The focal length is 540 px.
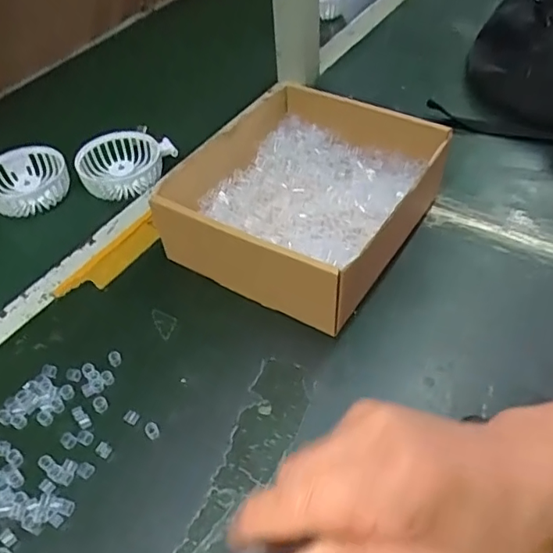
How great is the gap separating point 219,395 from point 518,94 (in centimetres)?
46.4

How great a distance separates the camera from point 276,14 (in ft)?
2.08

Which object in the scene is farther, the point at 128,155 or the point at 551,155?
the point at 128,155

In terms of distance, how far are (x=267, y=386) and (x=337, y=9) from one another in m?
0.66

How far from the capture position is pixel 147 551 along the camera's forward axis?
30.6cm

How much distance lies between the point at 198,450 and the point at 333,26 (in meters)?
0.70

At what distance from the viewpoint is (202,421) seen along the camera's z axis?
1.195ft

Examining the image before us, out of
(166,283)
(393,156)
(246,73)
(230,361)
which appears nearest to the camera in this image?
(230,361)

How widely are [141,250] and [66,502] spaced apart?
222 millimetres

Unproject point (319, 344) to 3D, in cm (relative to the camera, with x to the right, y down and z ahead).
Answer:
(3.2, 5.2, 40.7)

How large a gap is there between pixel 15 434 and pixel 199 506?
0.14 metres

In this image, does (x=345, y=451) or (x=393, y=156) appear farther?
(x=393, y=156)

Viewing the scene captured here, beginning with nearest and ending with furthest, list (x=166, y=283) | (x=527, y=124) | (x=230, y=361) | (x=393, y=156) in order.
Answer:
1. (x=230, y=361)
2. (x=166, y=283)
3. (x=393, y=156)
4. (x=527, y=124)

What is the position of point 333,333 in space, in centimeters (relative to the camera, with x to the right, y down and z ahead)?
(4.3, 4.4, 40.7)

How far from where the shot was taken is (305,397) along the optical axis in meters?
0.37

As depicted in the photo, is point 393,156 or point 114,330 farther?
point 393,156

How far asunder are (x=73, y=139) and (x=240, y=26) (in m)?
0.29

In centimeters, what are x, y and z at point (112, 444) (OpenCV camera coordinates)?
(-10.9, 11.1, 35.1)

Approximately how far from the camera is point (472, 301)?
439mm

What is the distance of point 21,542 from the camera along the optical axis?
30.9 cm

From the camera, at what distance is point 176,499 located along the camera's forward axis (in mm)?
327

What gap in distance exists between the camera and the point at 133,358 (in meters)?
0.40

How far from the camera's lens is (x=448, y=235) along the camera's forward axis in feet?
1.59
